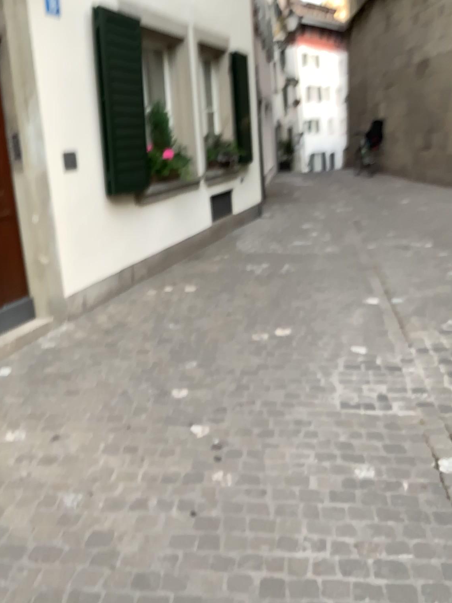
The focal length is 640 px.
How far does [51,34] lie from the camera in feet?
15.7

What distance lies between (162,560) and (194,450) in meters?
0.79

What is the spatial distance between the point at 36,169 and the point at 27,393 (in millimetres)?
1737

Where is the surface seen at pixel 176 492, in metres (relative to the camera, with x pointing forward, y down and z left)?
(2.66, 0.78, 0.20)

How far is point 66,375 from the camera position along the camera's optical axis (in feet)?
12.8

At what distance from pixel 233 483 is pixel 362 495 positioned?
1.72 ft

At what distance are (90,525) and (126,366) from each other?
1.65 meters

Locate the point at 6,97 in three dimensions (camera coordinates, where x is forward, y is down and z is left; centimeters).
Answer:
(435, -140, 151)

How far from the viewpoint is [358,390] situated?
3.60 metres

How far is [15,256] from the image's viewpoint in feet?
15.0

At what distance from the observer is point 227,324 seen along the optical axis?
15.7 feet

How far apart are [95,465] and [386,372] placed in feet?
5.97

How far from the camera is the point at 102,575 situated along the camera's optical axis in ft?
7.15

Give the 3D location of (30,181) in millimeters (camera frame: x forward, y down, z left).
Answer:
(4549, -859, 1398)

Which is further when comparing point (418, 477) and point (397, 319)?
point (397, 319)

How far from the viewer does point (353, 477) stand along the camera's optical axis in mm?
2741

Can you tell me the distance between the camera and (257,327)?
15.5ft

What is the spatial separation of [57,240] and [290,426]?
254 cm

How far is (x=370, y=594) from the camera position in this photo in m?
2.08
